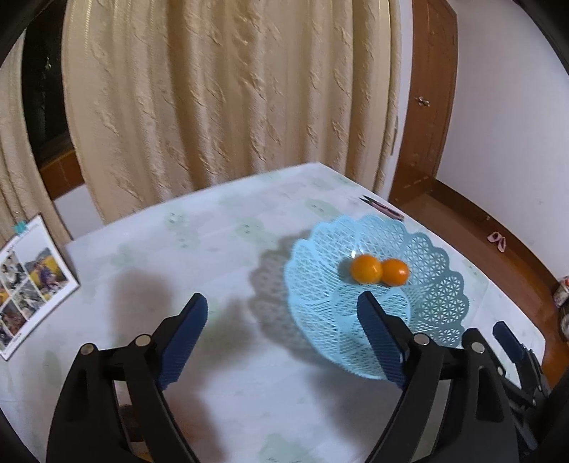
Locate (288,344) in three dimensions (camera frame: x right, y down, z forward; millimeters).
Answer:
(4, 119, 209)

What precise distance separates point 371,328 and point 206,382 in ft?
0.583

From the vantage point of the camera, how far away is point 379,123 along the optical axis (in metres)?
0.801

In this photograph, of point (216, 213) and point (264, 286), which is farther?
point (216, 213)

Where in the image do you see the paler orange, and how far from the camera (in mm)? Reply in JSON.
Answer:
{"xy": [366, 269], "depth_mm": 247}

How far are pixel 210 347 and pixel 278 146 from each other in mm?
714

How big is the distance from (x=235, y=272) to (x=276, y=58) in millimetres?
671

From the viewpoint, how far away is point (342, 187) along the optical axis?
1.527ft

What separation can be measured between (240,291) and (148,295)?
0.429 feet

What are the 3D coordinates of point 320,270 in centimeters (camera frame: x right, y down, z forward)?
(4.5, 4.8, 26.6)

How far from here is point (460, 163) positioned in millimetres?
1666

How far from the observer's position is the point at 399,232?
0.915 ft

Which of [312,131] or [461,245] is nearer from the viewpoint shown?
[312,131]

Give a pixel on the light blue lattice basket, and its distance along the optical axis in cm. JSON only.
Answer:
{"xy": [441, 306], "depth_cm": 20.2}

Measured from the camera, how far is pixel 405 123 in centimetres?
117.8

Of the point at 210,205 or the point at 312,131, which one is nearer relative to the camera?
the point at 210,205

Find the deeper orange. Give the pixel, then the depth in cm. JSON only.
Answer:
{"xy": [395, 271], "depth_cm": 24.3}

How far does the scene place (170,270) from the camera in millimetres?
282

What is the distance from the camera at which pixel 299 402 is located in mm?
160

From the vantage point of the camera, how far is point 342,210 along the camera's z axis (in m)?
0.398

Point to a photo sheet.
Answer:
(25, 281)
